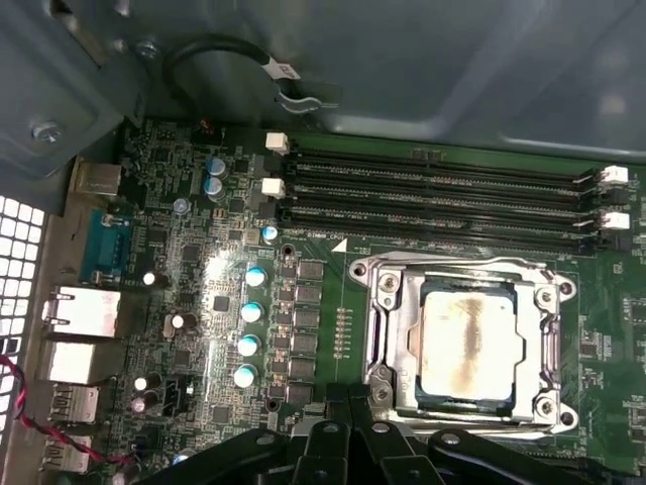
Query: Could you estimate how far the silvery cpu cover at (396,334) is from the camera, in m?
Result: 0.169
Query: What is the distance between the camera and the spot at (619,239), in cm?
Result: 16.6
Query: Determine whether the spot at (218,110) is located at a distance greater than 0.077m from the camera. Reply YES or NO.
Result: YES.
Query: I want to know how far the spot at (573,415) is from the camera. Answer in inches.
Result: 6.7
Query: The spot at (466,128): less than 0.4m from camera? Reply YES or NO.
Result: YES.
